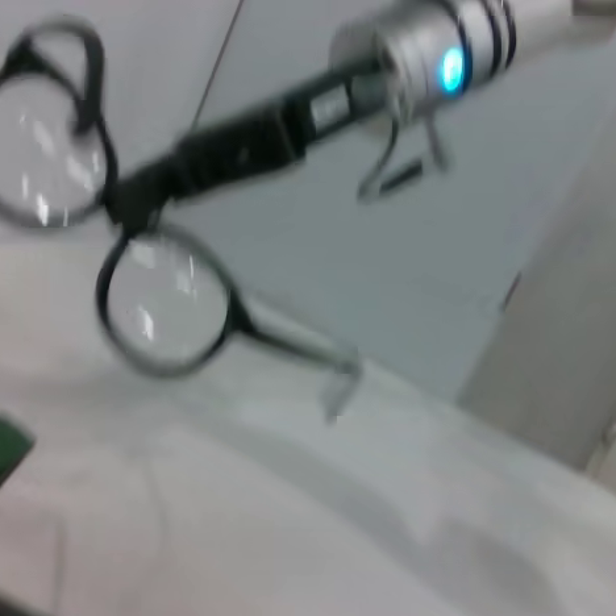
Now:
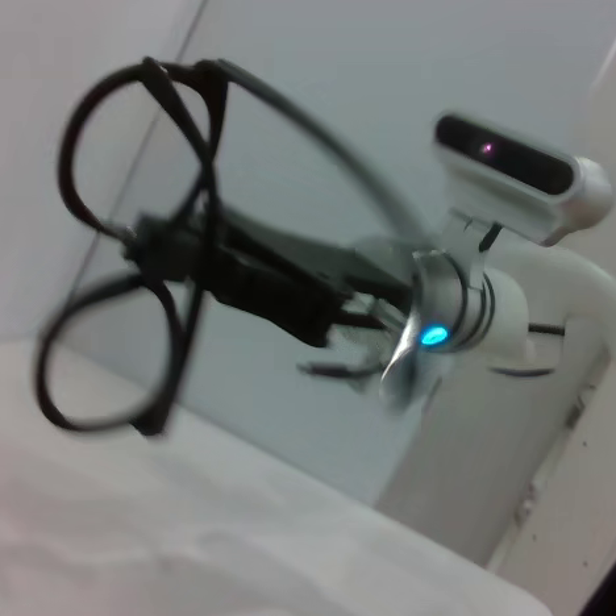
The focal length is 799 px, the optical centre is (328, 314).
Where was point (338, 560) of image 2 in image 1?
[418, 444]
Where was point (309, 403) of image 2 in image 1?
[391, 306]
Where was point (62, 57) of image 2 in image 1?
out of view
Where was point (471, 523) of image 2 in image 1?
[557, 444]
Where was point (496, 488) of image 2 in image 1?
[583, 410]
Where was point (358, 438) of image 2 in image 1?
[439, 340]
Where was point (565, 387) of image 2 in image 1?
out of view
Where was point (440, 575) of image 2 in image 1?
[518, 465]
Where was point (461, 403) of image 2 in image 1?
[547, 324]
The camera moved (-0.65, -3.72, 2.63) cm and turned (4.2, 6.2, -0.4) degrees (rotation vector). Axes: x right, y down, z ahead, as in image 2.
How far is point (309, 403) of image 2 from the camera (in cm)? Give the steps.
Same point in image 1: (391, 306)
Lens distortion: small
Corrected for the turn = (391, 306) rotated by (-4.2, -6.2, 0.4) degrees = (304, 365)
Shift in y = 365 − 403 = -38 px
Pixels from centre = 365 − 314 = 51 px
Depth = (focal length × move down − pixels from centre × move ahead) / shift = (799 × (-3.72) − 51 × 2.63) / (-38) = (-2972.28 − 134.13) / (-38) = -3106.41 / (-38) = 81.7 cm
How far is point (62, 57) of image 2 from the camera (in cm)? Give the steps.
Same point in image 1: out of view, so can't triangulate
Depth by eye ≈ 63.6 cm
